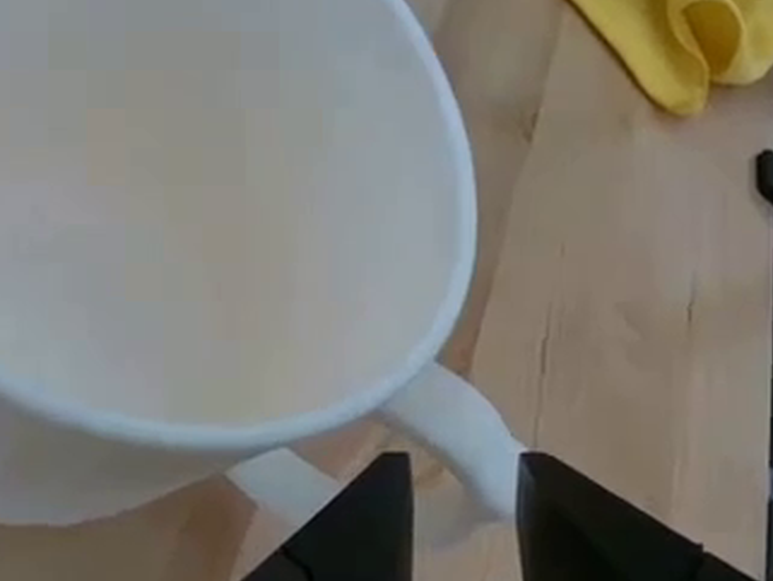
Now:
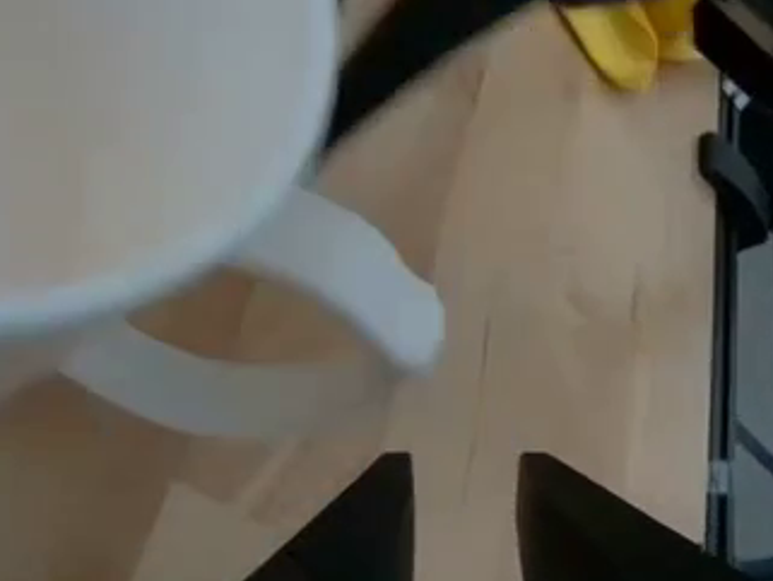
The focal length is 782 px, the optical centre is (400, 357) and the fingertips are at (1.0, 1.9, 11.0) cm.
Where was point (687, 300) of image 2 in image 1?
[743, 316]
